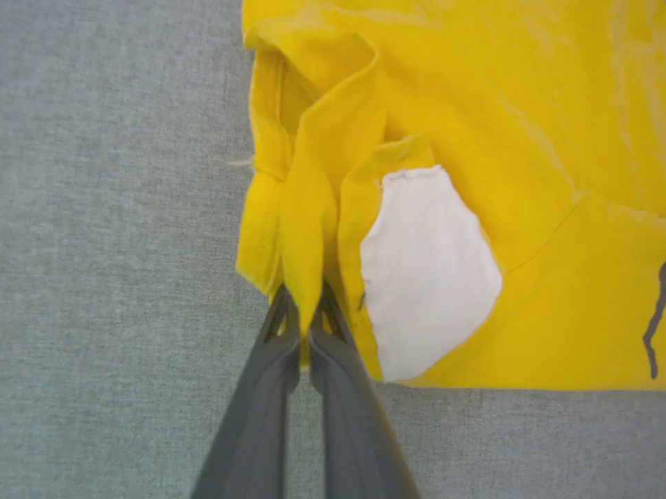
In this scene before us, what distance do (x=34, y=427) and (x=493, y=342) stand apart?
0.546ft

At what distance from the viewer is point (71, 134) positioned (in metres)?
0.111

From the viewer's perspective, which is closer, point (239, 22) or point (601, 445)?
point (239, 22)

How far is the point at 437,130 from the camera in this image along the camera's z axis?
0.469ft

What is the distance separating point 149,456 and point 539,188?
0.184 m

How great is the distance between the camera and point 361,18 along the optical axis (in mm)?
135

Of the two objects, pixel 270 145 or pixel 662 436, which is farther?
pixel 662 436

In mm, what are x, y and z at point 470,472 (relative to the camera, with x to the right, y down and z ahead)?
(55, 90, 139)

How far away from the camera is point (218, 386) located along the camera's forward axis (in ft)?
0.370

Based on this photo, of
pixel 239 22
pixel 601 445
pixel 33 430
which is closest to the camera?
pixel 33 430

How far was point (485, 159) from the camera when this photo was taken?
148 millimetres

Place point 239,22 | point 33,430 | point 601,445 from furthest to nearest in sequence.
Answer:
point 601,445, point 239,22, point 33,430

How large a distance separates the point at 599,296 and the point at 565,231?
3.6cm

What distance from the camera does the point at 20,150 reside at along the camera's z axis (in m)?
0.107

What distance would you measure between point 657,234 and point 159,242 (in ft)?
0.760

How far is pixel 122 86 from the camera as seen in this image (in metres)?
0.118

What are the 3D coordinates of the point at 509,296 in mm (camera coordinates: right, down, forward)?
(74, 20, 146)

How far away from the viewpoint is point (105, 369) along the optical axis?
10.4cm

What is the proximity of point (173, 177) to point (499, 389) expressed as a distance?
15.4 cm

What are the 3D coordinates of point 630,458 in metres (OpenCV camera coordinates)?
(0.139, 0.098, 0.158)

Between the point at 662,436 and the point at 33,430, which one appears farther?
the point at 662,436

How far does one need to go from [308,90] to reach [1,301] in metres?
0.126

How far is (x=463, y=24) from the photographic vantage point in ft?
0.533
